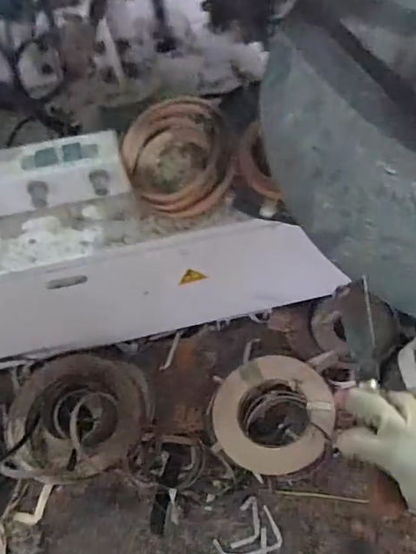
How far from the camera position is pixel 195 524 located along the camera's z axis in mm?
1410

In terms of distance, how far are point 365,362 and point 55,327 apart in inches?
36.13

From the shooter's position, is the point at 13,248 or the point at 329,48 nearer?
the point at 329,48

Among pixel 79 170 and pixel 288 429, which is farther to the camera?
pixel 288 429

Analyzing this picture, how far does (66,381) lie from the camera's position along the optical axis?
1.422 m

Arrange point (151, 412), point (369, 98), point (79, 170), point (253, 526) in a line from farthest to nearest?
1. point (151, 412)
2. point (253, 526)
3. point (79, 170)
4. point (369, 98)

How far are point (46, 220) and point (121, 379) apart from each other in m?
0.486

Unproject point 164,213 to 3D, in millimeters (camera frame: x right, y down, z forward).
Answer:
(-84, -119, 1155)

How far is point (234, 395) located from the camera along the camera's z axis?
1519mm

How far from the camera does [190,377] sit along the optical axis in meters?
1.583

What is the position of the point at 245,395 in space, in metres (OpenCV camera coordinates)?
(0.113, 0.358, 1.504)

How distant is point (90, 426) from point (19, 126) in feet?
2.411

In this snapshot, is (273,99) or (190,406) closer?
(273,99)

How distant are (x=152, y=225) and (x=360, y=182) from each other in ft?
1.737

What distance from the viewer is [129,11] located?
134.6cm

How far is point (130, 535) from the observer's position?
1.419 m

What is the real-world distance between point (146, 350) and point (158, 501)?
471 millimetres

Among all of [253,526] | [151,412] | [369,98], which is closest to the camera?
[369,98]

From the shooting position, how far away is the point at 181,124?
1262 millimetres

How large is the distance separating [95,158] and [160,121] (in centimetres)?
17.8

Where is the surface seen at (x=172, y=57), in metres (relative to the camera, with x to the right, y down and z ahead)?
(-0.069, -0.484, 1.339)

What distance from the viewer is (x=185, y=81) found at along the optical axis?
1.367 metres

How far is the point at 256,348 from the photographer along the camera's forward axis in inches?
63.71
